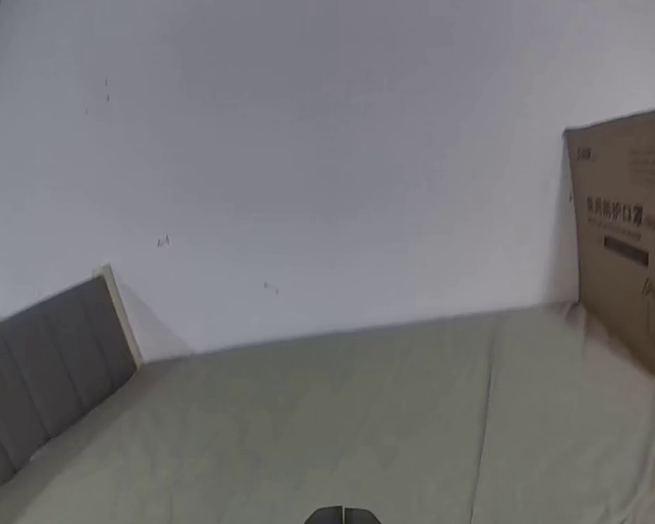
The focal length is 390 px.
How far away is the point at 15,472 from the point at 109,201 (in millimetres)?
916

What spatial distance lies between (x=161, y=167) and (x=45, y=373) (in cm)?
71.8

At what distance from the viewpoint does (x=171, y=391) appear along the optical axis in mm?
993

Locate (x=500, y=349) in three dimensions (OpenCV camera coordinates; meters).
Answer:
(0.397, 0.187, 0.827)

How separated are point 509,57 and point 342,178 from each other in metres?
0.59

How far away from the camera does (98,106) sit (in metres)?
1.19

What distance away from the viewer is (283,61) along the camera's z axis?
3.487 ft

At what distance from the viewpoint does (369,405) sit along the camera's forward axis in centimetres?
71.3

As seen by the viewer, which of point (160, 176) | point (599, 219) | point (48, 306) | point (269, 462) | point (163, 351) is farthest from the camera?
point (163, 351)

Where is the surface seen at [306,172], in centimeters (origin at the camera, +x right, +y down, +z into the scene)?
(-6.0, -25.9, 111.9)

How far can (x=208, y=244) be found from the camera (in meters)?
1.22

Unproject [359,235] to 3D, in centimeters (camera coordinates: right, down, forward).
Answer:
(8.9, -7.6, 112.6)

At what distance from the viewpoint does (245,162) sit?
45.09 inches

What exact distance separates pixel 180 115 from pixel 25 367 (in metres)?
0.86

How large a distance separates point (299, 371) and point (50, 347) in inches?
28.98

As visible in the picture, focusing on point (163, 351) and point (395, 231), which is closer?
point (395, 231)

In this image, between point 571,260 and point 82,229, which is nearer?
point 571,260

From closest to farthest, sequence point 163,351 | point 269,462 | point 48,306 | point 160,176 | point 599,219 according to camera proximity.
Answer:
1. point 269,462
2. point 599,219
3. point 48,306
4. point 160,176
5. point 163,351

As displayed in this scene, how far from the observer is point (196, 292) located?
126.0 centimetres

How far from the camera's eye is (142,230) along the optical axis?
1254 millimetres

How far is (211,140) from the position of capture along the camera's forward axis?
3.775 ft

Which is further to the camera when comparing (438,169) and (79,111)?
(79,111)

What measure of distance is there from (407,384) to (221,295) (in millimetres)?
714
